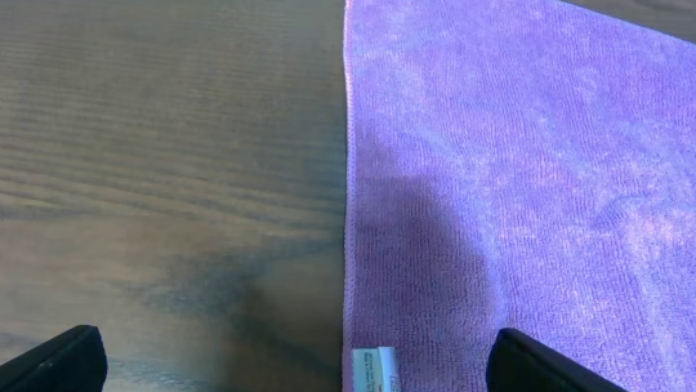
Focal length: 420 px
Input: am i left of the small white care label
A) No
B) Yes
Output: B
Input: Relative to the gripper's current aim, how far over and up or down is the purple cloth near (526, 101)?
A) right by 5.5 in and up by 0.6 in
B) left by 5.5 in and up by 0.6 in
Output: A
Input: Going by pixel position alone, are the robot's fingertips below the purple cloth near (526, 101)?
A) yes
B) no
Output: A
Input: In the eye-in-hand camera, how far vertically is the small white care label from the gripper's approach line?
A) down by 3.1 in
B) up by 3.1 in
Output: A
